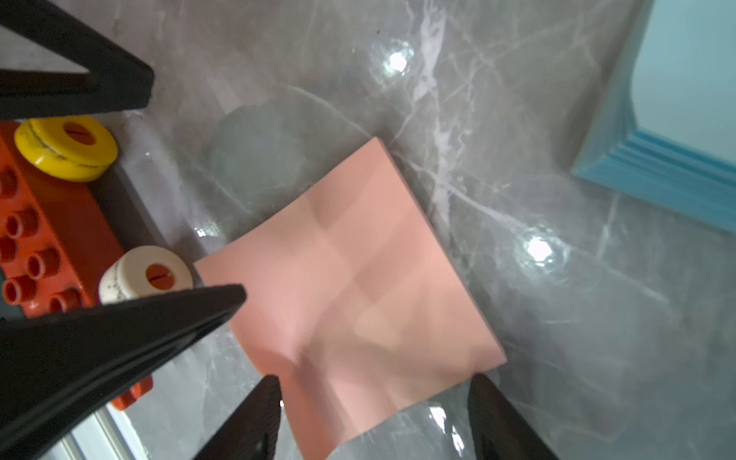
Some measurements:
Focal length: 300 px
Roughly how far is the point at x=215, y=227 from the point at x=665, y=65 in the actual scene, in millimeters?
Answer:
151 mm
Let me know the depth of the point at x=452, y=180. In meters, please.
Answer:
0.098 m
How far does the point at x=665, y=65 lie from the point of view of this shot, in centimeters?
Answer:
7.2 cm
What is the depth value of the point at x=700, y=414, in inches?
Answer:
3.4 in
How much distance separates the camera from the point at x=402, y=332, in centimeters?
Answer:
10.3 cm
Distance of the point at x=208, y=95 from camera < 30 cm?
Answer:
yes
